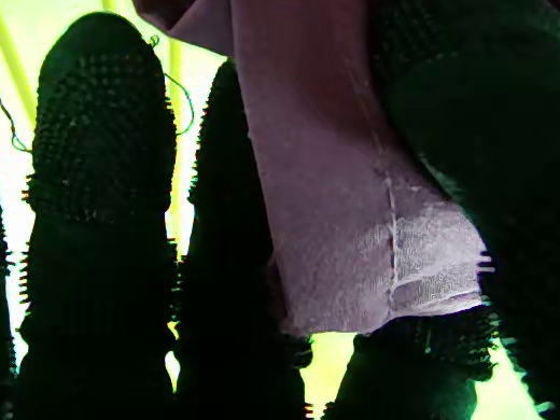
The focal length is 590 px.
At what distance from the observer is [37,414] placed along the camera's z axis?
8.6 cm

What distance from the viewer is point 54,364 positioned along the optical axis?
8.8 centimetres

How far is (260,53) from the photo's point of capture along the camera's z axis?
83 millimetres

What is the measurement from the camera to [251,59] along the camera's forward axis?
8.3 cm

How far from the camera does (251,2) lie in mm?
82

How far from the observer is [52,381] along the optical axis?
0.285ft

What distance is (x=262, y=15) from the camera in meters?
0.083

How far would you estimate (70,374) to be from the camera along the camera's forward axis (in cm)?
8.7
